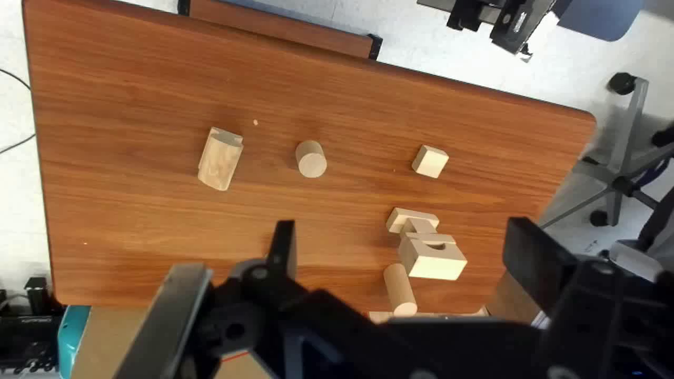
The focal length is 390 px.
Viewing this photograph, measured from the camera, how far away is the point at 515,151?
467 mm

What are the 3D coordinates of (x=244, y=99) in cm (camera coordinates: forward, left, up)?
(36.8, 8.9, 8.7)

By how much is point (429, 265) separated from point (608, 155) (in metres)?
1.37

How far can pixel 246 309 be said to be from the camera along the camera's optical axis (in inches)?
4.07

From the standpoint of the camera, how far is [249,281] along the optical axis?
0.359ft

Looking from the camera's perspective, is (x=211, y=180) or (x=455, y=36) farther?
(x=455, y=36)

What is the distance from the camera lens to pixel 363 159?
0.43 metres

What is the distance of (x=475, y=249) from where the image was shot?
548mm

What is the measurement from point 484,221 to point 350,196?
0.20m

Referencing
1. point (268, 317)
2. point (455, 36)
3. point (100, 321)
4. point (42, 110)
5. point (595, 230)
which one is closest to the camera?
point (268, 317)

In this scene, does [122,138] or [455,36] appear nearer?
[122,138]

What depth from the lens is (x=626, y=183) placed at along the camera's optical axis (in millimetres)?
1308

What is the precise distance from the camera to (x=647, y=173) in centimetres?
135.1

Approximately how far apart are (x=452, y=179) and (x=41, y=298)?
1.33 metres

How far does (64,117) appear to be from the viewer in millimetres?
345

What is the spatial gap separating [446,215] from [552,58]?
94.9cm

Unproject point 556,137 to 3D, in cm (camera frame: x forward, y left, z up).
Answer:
(46.7, -26.4, 6.5)

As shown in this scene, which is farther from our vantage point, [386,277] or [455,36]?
[455,36]

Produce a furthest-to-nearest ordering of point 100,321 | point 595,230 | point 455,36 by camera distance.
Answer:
point 595,230
point 455,36
point 100,321

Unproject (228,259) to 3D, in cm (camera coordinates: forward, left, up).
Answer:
(47.0, 13.3, -8.4)

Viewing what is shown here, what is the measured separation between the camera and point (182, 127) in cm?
37.1

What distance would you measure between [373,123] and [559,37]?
1.03 metres

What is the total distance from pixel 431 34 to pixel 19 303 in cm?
153.5
